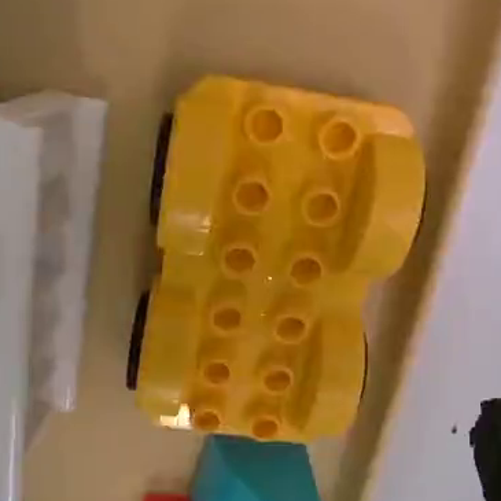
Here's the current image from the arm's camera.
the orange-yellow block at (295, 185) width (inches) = 2.0
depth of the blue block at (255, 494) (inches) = 6.1
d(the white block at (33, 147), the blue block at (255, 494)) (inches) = 4.6
